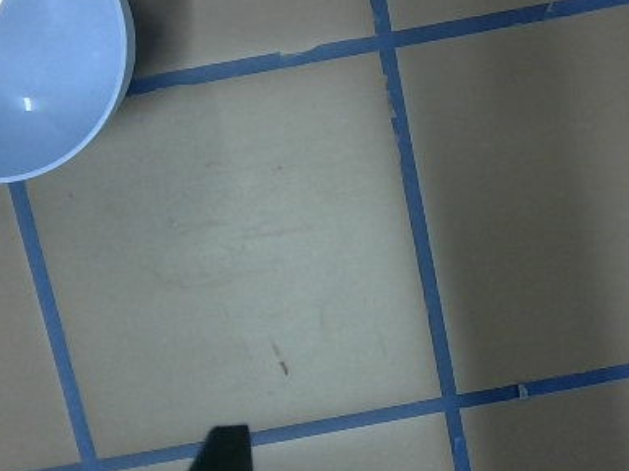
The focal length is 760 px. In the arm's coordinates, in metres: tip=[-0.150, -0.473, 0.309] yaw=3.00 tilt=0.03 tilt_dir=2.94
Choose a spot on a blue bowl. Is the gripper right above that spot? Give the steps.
Blue bowl: at (7, 35)
Spot straight below the gripper: (426, 201)
Offset right in the picture ~ -0.245 m
Offset up in the picture ~ 0.108 m
Picture right, in the arm's axes = (cos(yaw), sin(yaw)) = (cos(3.00), sin(3.00)) = (-0.990, 0.141)
Picture up, in the arm's axes = (-sin(yaw), cos(yaw)) = (-0.141, -0.990)
Move = offset right * picture right + offset up * picture up = -0.245 * (-0.990, 0.141) + 0.108 * (-0.141, -0.990) = (0.227, -0.141) m
Target = tip + move = (-0.150, -0.473) + (0.227, -0.141) = (0.077, -0.614) m
Distance to move = sqrt(0.227**2 + (-0.141)**2) = 0.267 m
Lined up (within 0.02 m)? 0.267 >= 0.02, so no
